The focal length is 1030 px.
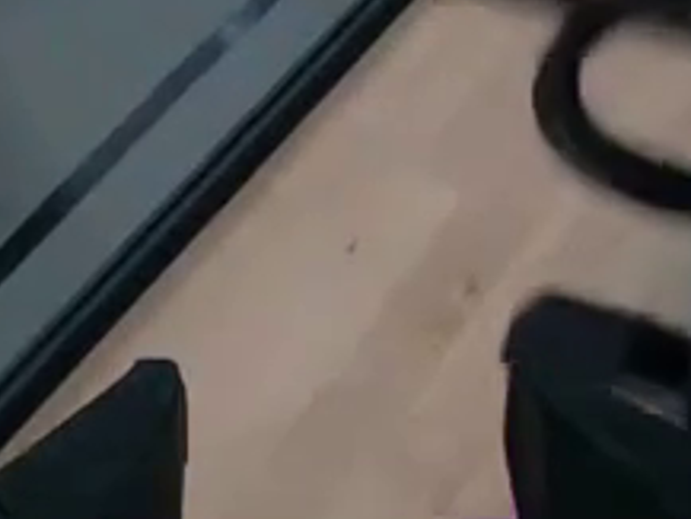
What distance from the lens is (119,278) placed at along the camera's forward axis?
55.2 centimetres

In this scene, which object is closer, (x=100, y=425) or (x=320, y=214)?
(x=100, y=425)

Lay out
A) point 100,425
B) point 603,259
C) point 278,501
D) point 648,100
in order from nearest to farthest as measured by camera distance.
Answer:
1. point 100,425
2. point 278,501
3. point 603,259
4. point 648,100

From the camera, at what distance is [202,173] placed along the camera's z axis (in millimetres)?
593

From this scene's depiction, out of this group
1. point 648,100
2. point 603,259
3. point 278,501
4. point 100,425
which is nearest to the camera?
point 100,425

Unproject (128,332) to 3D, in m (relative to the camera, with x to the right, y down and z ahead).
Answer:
(-0.117, 0.039, 0.546)

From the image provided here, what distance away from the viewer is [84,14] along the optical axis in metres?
2.19

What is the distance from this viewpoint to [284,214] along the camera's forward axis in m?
0.57

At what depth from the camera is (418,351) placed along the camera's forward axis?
49.1cm

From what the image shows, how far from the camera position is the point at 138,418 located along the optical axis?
0.09m

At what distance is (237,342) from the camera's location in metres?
0.52

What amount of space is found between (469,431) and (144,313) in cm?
19.3

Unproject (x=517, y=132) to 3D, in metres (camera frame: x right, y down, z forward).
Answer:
(0.093, -0.070, 0.577)

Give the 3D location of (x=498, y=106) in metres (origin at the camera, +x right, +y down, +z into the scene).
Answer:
(0.085, -0.087, 0.595)

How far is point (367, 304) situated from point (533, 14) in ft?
0.78

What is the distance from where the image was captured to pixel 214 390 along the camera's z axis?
1.657 ft

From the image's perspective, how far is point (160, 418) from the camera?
3.48 inches

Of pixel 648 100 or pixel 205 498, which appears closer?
pixel 205 498

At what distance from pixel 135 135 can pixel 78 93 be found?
0.22 meters

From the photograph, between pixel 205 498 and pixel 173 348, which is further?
pixel 173 348

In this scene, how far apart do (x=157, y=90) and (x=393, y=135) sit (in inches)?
55.77

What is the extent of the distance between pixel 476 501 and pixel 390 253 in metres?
0.15

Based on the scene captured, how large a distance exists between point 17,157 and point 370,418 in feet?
5.25
